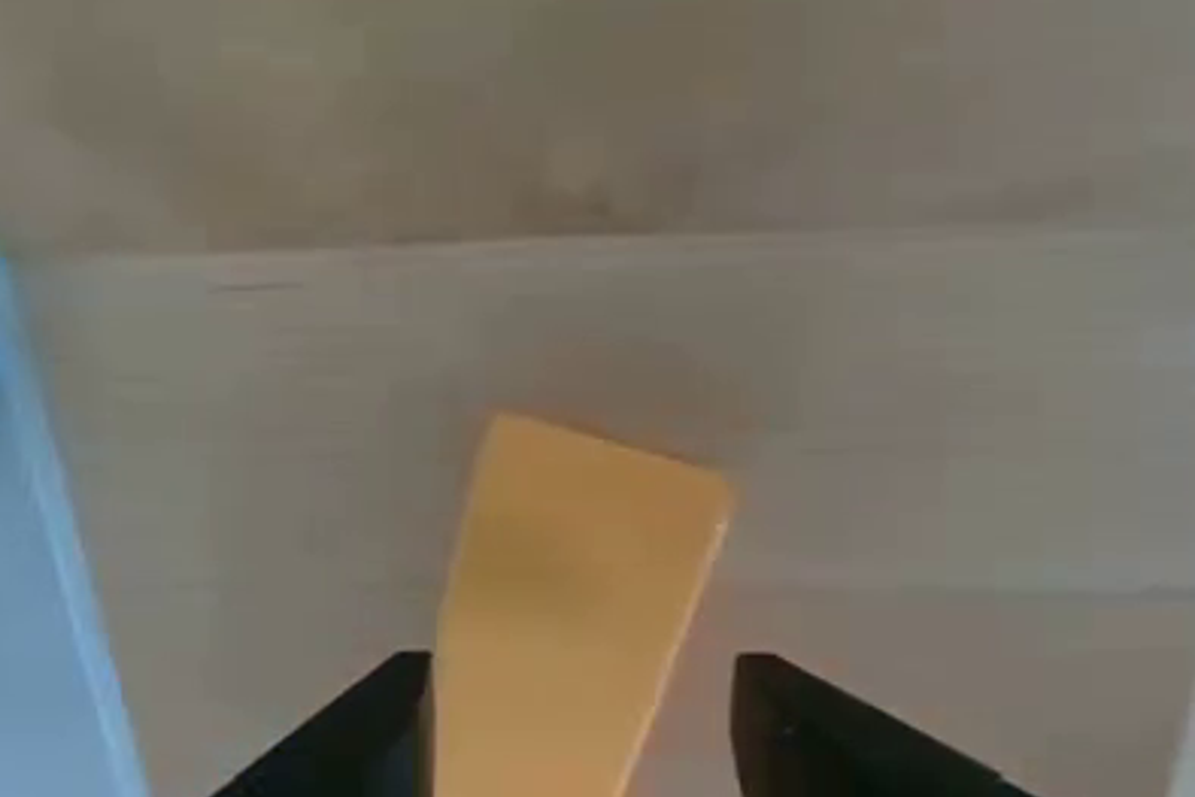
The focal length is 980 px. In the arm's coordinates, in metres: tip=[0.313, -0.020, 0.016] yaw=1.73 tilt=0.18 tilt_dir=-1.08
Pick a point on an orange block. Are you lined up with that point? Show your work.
Orange block: pixel (580, 643)
Spot straight below the gripper: (606, 637)
Gap right in the image ≈ -0.003 m
Gap up in the image ≈ -0.001 m
Image right, in the arm's axes = (cos(yaw), sin(yaw)) = (cos(1.73), sin(1.73)) = (-0.159, 0.987)
Image up, in the arm's axes = (-sin(yaw), cos(yaw)) = (-0.987, -0.159)
Move = gap right * image right + gap up * image up = -0.003 * (-0.159, 0.987) + (-0.001) * (-0.987, -0.159) = (0.001, -0.003) m
Goal = tip + move = (0.313, -0.020) + (0.001, -0.003) = (0.314, -0.023) m
Distance to move = sqrt(0.001^2 + (-0.003)^2) = 0.003 m
Lined up (within 0.02 m)? 0.003 < 0.02, so yes
